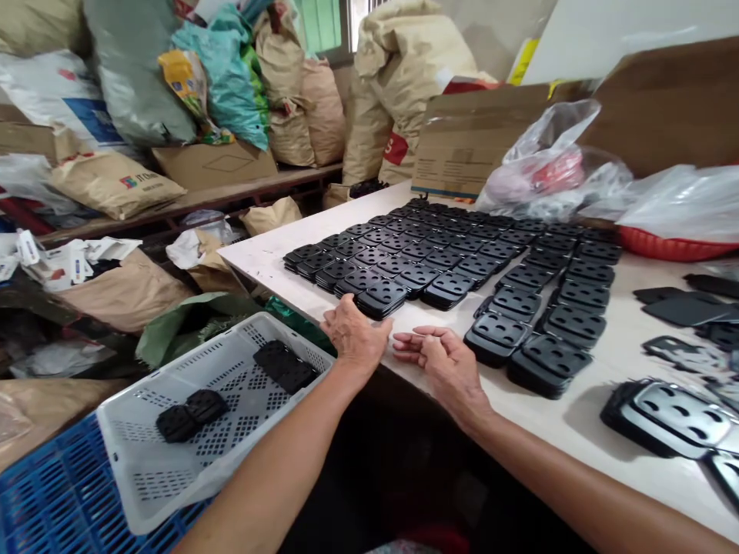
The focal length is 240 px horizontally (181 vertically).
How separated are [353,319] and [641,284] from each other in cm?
60.4

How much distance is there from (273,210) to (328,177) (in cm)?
55.4

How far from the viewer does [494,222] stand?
70.4 centimetres

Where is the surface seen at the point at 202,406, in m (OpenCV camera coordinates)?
(-0.415, 0.427, 0.547)

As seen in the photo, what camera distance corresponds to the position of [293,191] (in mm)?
1815

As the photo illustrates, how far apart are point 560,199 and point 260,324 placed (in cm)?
89.9

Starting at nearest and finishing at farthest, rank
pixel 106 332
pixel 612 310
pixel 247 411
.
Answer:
pixel 612 310 → pixel 247 411 → pixel 106 332

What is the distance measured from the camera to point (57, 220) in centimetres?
96.2

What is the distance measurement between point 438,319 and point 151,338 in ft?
2.692

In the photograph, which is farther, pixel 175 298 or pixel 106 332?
pixel 175 298

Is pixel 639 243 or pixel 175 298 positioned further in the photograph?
pixel 175 298

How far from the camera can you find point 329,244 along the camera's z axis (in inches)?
23.99

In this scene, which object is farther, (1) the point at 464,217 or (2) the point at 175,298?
(2) the point at 175,298

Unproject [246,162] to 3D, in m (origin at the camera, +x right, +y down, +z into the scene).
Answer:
(-0.729, -0.901, 1.349)

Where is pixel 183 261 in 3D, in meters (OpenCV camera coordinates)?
(-0.922, -0.104, 1.082)

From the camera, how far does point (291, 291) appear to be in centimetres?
50.6

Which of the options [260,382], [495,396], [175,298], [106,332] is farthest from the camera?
[175,298]

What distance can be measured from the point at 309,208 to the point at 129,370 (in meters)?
1.863

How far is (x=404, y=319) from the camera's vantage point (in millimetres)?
436

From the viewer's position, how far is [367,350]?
0.338 m

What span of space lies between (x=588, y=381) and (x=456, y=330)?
173mm

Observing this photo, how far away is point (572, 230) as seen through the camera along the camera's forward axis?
0.670 meters

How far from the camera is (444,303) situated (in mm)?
461
